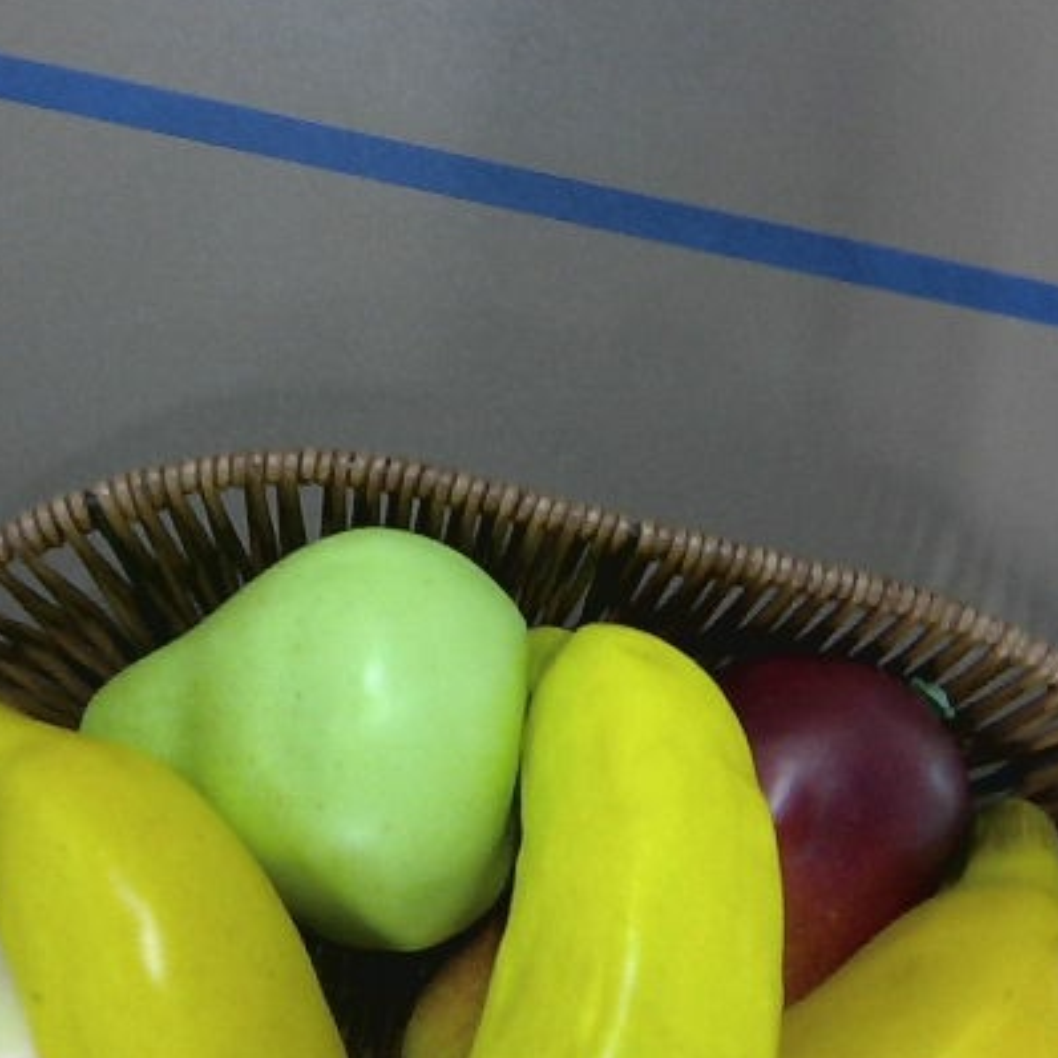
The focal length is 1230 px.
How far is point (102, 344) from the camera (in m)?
0.273
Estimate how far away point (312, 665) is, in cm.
19.9
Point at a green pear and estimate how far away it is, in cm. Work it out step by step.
Pixel: (338, 705)
Endpoints: (250, 848), (489, 576)
Size in the image = sqrt((489 - 250)^2 + (848 - 576)^2) = 362 px
True size: about 6.1 cm
Depth = focal length * true size / size in the image = 1230 * 6.1 / 362 = 20.7 cm
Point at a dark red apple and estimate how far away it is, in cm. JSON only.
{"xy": [859, 758], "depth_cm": 21.8}
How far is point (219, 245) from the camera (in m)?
0.276
